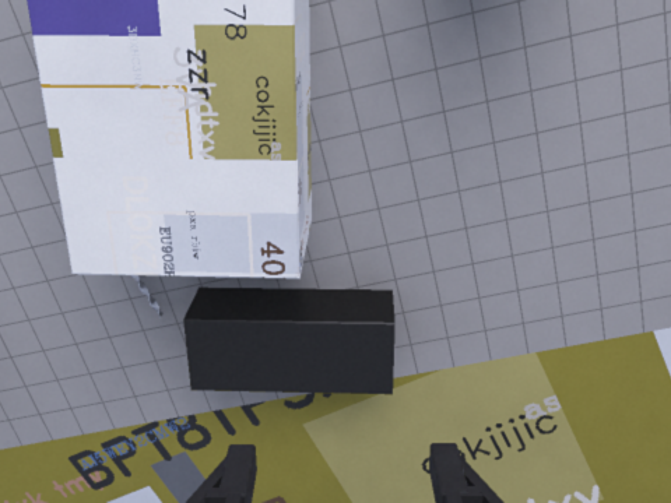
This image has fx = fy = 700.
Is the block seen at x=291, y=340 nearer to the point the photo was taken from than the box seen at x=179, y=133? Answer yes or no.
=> no
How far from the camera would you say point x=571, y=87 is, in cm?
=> 29 cm
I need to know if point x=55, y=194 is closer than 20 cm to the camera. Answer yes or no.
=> no
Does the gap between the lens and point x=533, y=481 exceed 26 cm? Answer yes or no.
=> yes
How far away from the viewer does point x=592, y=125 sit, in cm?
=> 29 cm
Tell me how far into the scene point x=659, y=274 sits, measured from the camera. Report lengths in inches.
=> 13 in
